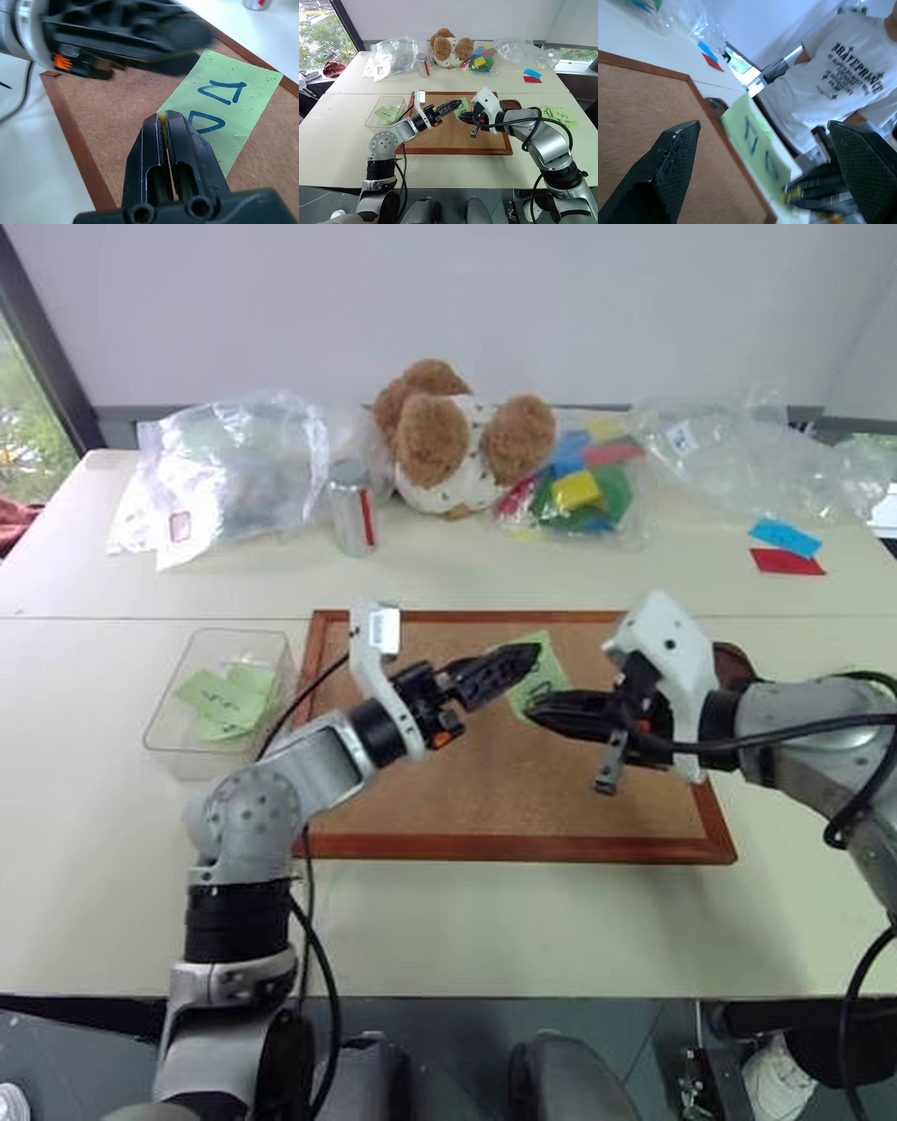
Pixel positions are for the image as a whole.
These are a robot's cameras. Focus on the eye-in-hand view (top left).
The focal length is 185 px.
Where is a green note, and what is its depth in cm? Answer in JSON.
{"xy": [229, 98], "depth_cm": 11.4}
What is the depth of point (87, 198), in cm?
18.3
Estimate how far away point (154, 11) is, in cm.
9.2
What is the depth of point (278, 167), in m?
0.197
